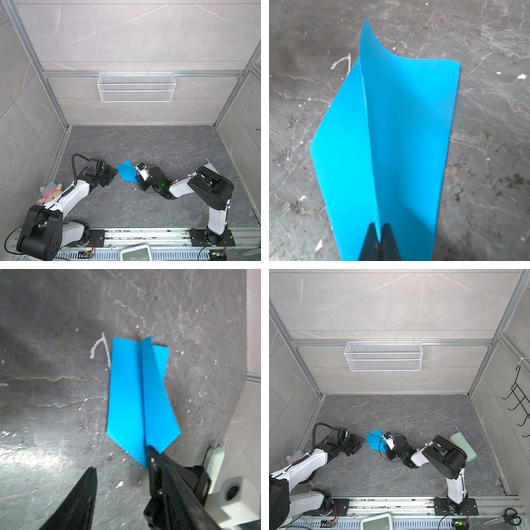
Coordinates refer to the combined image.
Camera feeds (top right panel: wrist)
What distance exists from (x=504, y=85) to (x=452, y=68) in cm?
4.2

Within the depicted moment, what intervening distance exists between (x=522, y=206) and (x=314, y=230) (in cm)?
12.1

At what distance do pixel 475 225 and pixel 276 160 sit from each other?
0.458ft

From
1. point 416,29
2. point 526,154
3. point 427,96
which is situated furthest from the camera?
point 416,29

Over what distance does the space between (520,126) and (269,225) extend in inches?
6.97

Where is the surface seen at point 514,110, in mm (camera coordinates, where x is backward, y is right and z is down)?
(-143, 81, -13)

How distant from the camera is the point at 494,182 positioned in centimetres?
12.0

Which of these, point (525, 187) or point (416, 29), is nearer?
point (525, 187)

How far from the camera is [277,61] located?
0.630 ft

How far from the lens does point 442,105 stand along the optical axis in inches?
5.73

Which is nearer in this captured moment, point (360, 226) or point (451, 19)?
point (360, 226)

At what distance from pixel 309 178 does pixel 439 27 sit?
0.181 meters

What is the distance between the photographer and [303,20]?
0.228 meters

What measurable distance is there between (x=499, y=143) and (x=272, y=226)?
0.155m

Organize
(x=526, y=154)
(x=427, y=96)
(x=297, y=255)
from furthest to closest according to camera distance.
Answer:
(x=427, y=96)
(x=526, y=154)
(x=297, y=255)

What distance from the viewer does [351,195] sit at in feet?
0.387

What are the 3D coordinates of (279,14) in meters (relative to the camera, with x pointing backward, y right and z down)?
(-0.243, -0.168, -0.153)

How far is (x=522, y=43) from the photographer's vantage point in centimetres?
17.5

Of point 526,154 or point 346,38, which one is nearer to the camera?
point 526,154

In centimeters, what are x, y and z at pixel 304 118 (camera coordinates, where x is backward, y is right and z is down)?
(-15.2, -8.1, -0.9)

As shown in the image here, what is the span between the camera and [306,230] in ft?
0.365

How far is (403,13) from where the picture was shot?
21.5cm

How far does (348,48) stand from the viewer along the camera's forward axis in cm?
19.3
